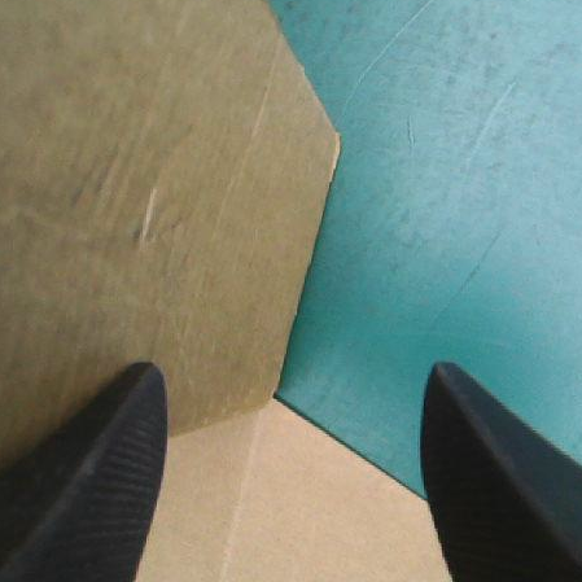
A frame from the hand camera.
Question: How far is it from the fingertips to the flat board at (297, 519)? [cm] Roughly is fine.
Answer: 13

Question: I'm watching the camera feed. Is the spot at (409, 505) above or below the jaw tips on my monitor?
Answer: below

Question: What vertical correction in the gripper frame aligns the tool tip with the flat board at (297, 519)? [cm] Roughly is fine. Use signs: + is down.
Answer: 10

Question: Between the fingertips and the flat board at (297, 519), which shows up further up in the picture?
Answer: the fingertips

